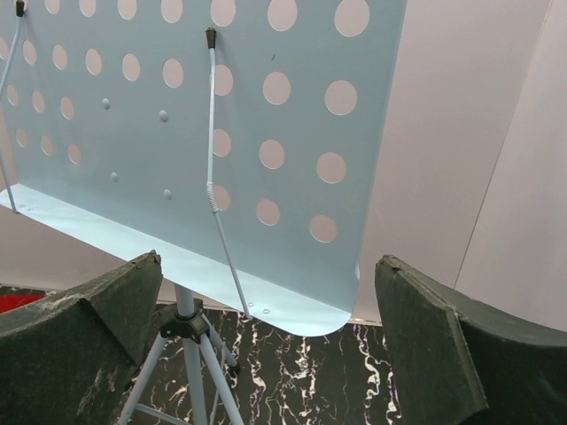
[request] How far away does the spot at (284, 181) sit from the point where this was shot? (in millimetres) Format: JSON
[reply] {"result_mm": 258}
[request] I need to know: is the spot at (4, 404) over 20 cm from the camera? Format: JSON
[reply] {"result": false}
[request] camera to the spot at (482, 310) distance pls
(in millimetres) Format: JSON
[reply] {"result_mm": 89}
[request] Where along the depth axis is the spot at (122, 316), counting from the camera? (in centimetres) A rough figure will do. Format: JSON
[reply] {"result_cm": 11}
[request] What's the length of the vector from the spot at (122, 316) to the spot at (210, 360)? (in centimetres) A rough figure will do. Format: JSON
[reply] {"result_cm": 37}
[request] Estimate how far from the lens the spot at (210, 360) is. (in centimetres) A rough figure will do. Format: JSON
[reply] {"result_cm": 46}
